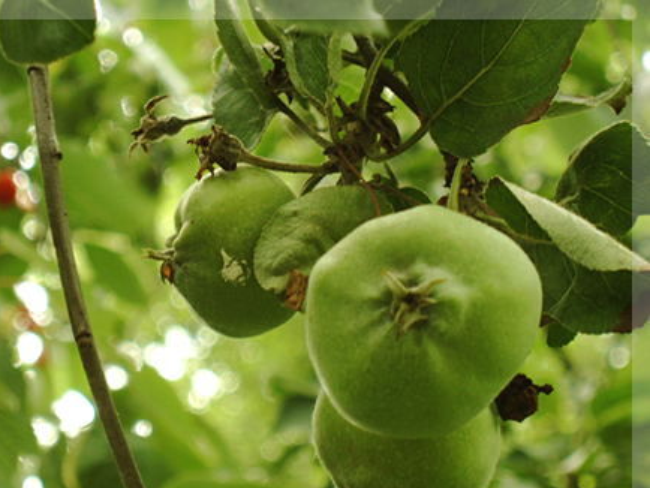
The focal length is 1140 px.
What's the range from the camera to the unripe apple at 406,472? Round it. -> It's about 27cm away.
